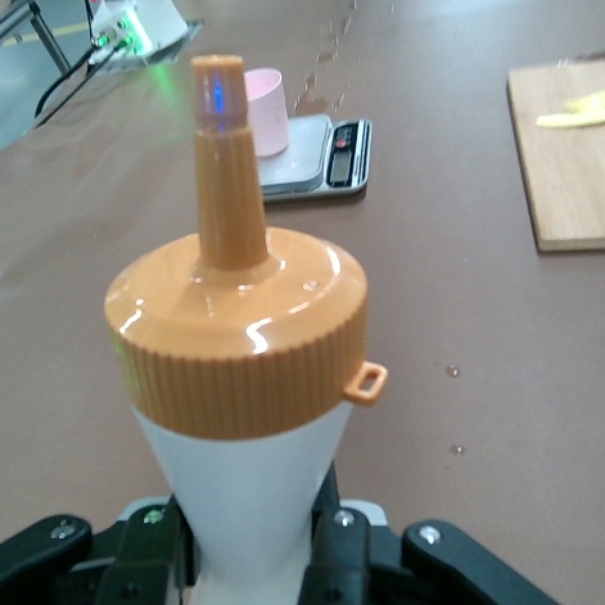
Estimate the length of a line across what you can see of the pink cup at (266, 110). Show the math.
Physical size ≈ 10.2 cm
Endpoints: (262, 68), (271, 155)
Apparent size = sqrt((271 - 262)^2 + (155 - 68)^2) = 87 px
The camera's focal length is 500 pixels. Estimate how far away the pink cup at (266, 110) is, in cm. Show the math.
Depth = focal length * physical size / apparent size = 500 * 10.2 / 87 = 58.6 cm
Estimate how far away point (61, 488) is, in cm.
43.8
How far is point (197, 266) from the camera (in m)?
0.095
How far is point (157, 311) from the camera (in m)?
0.085
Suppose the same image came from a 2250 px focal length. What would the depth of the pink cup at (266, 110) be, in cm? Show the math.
Depth = focal length * physical size / apparent size = 2250 * 10.2 / 87 = 263.8 cm
